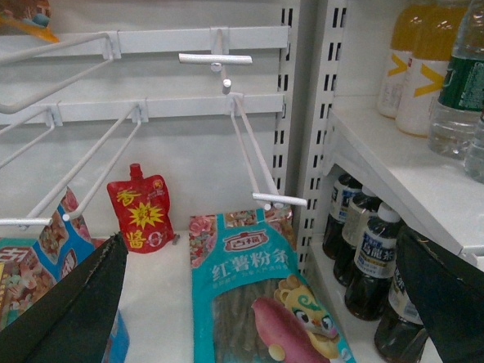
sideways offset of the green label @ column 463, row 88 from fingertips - right 9.7 inches
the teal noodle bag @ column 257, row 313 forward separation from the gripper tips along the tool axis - 7.9 inches
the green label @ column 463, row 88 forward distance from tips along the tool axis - 10.9 inches
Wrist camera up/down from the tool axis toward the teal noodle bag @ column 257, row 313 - down
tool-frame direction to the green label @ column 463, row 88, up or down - down
